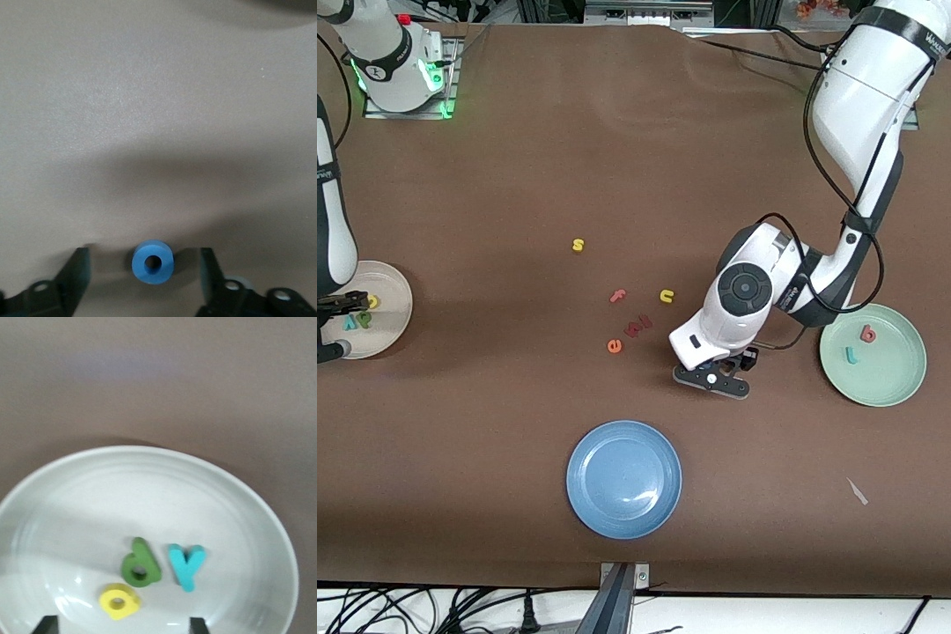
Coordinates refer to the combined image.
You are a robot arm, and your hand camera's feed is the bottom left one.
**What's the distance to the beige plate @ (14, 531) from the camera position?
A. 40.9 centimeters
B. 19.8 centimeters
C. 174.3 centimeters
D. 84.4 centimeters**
B

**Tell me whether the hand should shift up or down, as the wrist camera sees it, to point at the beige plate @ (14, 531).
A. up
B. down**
A

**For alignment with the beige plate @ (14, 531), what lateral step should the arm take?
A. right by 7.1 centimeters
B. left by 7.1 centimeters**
B

